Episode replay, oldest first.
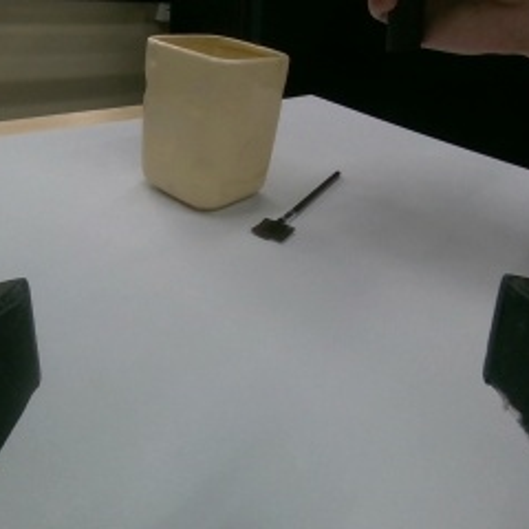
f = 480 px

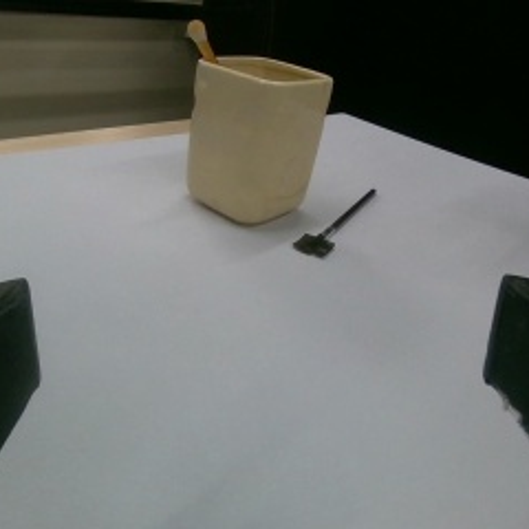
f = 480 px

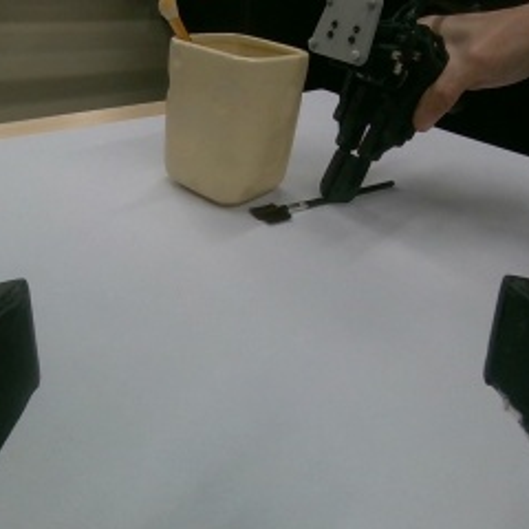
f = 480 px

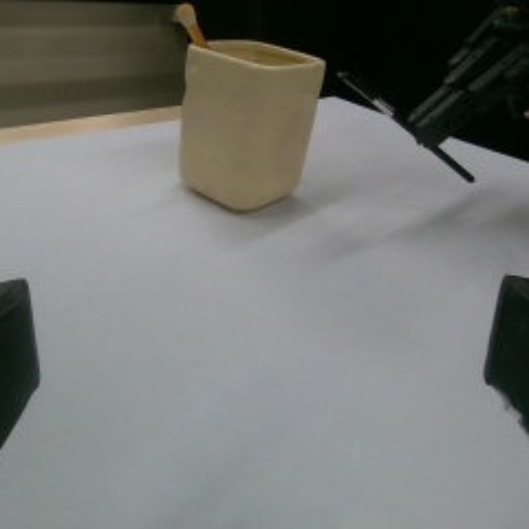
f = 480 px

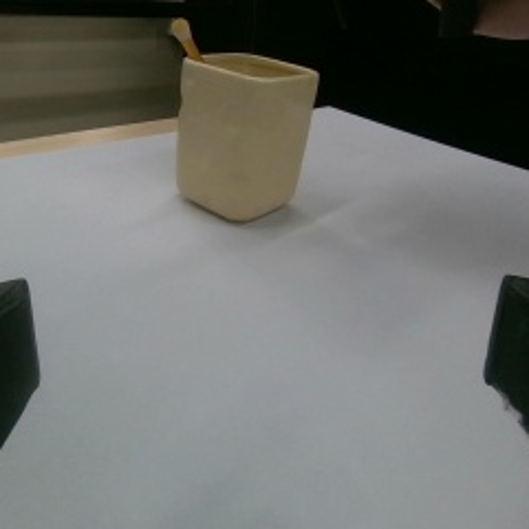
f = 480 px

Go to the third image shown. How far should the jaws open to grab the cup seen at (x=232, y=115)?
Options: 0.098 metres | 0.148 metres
0.098 metres
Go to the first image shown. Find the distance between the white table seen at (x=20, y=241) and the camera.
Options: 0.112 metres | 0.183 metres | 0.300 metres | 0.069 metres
0.300 metres
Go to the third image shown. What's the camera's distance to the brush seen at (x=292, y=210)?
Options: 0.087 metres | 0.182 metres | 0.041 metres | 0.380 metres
0.380 metres
